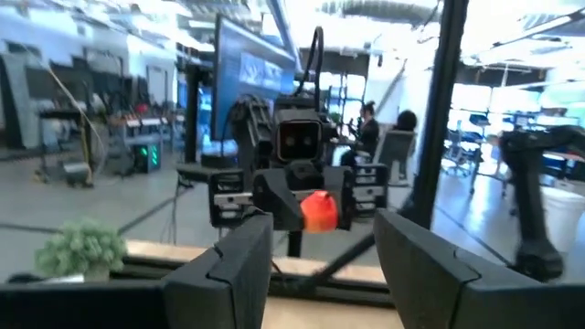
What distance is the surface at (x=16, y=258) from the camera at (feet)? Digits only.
7

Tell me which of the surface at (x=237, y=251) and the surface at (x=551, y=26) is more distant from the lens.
surface at (x=551, y=26)

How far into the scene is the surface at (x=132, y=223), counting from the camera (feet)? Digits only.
10

